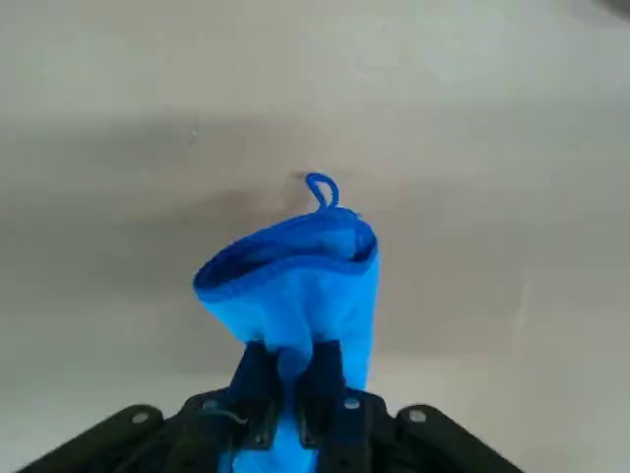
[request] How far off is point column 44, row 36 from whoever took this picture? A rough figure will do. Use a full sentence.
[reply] The distance from the camera to point column 44, row 36 is 0.24m.
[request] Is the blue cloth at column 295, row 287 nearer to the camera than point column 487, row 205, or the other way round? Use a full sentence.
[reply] Checking point column 487, row 205 against the blue cloth at column 295, row 287, the one with less depth is the blue cloth at column 295, row 287.
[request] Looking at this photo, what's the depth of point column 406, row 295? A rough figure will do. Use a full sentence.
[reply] The range from the camera to point column 406, row 295 is 0.32m.
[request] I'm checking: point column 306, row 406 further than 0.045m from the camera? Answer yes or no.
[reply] yes
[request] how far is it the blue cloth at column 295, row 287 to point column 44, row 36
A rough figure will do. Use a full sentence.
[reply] A straight line from the blue cloth at column 295, row 287 to point column 44, row 36 would be 0.24m long.
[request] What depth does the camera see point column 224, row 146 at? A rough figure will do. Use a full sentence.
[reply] Along the camera's viewing axis, point column 224, row 146 is 0.27m out.
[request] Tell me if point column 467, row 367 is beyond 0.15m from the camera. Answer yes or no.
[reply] yes
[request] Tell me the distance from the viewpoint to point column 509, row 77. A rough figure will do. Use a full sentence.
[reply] Point column 509, row 77 lies at roughly 0.26m from the camera.
